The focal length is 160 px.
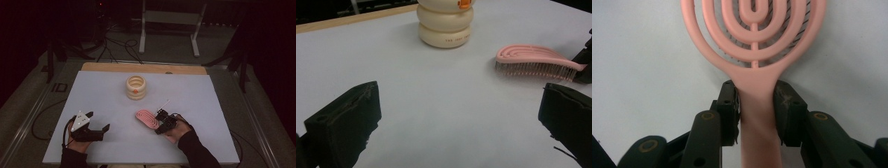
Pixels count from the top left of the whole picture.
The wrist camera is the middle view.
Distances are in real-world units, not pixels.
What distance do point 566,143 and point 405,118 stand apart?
157 mm

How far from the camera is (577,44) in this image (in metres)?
0.33

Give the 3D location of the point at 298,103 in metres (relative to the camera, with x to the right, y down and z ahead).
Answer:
(-0.182, 0.024, 0.202)

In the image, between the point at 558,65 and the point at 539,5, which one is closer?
the point at 558,65

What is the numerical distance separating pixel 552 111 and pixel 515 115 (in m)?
0.13

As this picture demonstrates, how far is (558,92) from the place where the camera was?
0.08 m

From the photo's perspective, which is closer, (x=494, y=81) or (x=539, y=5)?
(x=494, y=81)

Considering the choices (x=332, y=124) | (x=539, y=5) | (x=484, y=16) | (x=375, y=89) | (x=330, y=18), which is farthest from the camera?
(x=330, y=18)

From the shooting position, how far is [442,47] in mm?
292

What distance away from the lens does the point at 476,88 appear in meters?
0.23

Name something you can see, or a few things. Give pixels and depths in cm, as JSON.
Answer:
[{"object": "hairbrush", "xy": [533, 59], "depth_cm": 22.8}]

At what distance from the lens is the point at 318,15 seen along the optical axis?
1.41 meters

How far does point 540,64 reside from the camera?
0.24 meters

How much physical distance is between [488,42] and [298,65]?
331 mm

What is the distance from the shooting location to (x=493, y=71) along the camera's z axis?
0.26 metres

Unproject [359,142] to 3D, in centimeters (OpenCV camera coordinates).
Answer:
(-3.7, 2.6, 7.0)

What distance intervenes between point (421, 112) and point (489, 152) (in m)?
0.09

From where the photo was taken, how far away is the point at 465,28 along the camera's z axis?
11.32 inches
